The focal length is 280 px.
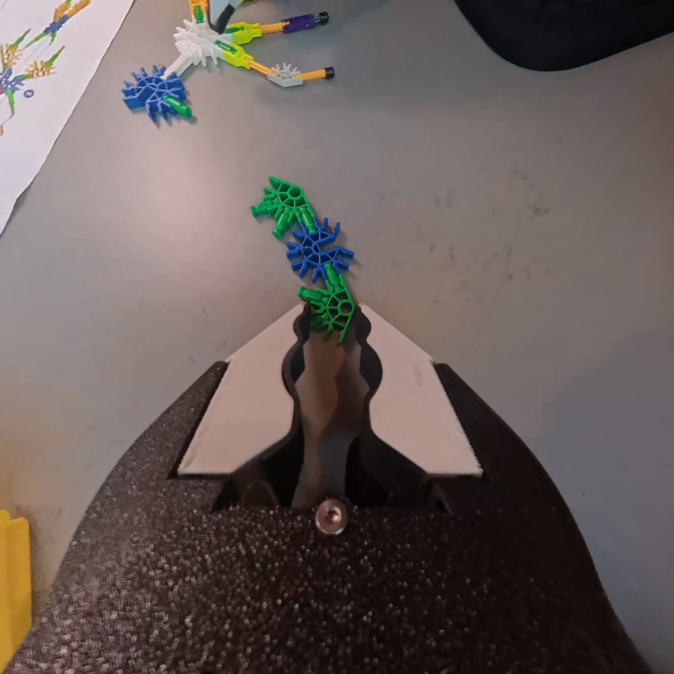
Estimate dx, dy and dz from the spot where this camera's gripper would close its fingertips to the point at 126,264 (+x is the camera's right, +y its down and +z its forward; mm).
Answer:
(-119, -27, 8)

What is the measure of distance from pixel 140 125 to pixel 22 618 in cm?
25.9

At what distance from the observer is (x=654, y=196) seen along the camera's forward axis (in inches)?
6.80

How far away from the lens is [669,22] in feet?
0.623

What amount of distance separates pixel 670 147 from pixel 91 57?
38.5 centimetres

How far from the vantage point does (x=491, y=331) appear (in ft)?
0.507

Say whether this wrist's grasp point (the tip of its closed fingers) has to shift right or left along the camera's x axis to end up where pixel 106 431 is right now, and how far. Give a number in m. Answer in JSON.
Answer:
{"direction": "left", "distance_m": 0.115}

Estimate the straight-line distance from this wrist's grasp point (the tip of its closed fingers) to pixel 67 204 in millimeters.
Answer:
173

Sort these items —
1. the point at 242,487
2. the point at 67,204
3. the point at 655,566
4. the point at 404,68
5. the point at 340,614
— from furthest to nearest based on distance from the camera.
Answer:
the point at 404,68
the point at 67,204
the point at 655,566
the point at 242,487
the point at 340,614

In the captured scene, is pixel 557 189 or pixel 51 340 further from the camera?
pixel 557 189

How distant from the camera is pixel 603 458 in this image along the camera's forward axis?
0.461ft

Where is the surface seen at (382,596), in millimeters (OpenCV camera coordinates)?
(7, 39, 43)

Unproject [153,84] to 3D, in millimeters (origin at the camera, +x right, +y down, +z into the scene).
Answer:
(-116, -161, 180)

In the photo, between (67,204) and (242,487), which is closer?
(242,487)

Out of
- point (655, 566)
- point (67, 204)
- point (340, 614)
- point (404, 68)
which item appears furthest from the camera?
point (404, 68)

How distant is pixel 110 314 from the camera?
0.506 feet

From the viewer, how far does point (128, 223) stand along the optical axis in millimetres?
166

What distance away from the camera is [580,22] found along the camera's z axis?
17.8cm

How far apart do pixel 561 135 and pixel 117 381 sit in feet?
0.991

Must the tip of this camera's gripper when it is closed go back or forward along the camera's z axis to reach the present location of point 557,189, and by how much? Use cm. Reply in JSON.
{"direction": "forward", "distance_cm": 2.1}

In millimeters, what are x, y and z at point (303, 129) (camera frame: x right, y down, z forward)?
(-22, -133, 182)

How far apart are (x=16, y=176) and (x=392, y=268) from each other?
0.233 m

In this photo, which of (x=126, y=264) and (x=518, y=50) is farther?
(x=518, y=50)

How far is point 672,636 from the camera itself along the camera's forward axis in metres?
0.124

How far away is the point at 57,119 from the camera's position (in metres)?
0.180

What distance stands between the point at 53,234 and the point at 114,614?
20.6 centimetres

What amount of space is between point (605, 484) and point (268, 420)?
0.169 meters
